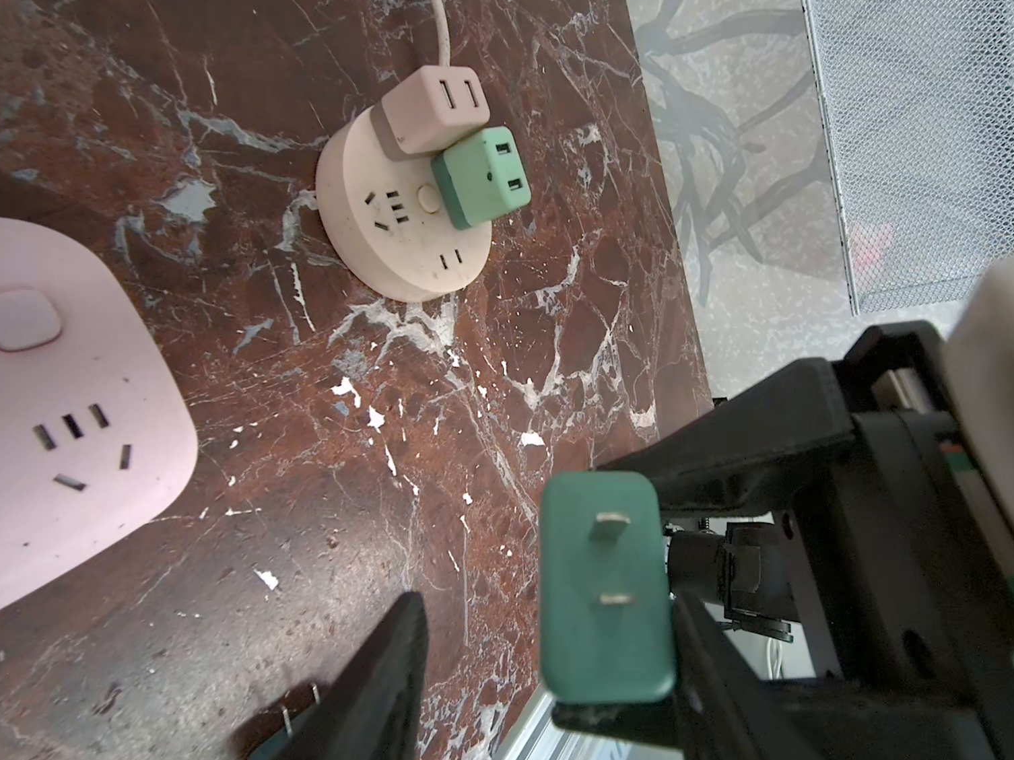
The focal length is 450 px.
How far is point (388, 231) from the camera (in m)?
0.24
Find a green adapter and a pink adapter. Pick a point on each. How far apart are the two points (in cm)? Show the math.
Green adapter: pixel (480, 178), depth: about 24.7 cm
Pink adapter: pixel (435, 106), depth: about 21.2 cm
Offset in the image plane: about 2.4 cm
Depth offset = 24.7 - 21.2 = 3.5 cm
Total distance = sqrt(offset in the image plane^2 + depth offset^2) = sqrt(2.4^2 + 3.5^2) = 4.2 cm
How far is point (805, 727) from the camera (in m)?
0.08
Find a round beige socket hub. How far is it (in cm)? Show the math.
Pixel: (398, 237)
Opposite edges: (345, 263), (434, 178)
Size in the image = sqrt((434 - 345)^2 + (263 - 178)^2) = 123 px
True size: about 6.8 cm
Distance = focal length * true size / size in the image = 450 * 6.8 / 123 = 24.9 cm
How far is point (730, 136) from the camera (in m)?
0.62
